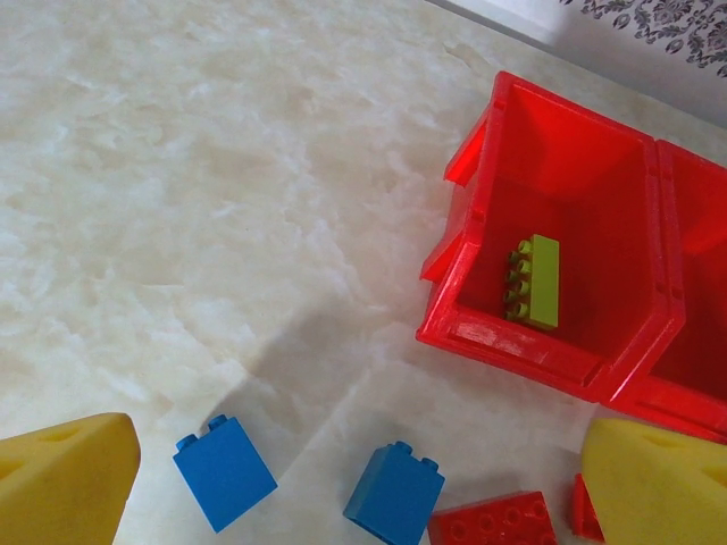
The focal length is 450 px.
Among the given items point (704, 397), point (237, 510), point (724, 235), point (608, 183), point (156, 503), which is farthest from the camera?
point (724, 235)

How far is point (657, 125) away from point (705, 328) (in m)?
0.223

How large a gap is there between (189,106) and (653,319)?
1.072ft

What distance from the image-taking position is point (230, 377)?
0.815ft

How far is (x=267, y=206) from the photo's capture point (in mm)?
300

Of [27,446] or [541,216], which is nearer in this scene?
[27,446]

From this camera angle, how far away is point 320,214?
1.009 ft

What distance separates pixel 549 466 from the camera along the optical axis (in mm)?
271

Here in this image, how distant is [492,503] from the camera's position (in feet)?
0.769

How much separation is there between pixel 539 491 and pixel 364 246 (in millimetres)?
179

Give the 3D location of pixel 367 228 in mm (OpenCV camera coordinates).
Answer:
(8, -33, 312)

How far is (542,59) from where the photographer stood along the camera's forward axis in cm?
44.7

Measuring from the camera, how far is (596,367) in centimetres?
25.7

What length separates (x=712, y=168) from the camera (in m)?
0.305

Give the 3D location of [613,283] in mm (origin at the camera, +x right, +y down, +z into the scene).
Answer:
(162, 4, 278)

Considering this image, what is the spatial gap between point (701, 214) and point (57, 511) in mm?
415

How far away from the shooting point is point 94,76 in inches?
12.21

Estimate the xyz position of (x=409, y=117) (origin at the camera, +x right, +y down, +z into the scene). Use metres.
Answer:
(0.044, -0.131, 0.367)

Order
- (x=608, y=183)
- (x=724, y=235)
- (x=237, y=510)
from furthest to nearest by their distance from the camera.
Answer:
(x=724, y=235), (x=608, y=183), (x=237, y=510)

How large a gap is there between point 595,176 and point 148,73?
339mm

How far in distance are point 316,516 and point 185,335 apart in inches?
4.73

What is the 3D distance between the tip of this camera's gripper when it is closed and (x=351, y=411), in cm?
16.9

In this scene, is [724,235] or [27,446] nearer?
[27,446]

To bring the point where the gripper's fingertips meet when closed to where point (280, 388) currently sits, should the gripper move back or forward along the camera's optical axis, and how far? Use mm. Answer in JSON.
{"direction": "forward", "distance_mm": 159}

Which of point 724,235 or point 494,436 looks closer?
point 494,436

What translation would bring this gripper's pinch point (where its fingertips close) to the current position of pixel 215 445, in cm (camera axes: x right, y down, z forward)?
(-6.5, 4.4, 11.1)

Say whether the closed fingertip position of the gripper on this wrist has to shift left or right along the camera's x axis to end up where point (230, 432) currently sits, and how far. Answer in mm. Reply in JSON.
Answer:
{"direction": "left", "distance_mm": 60}
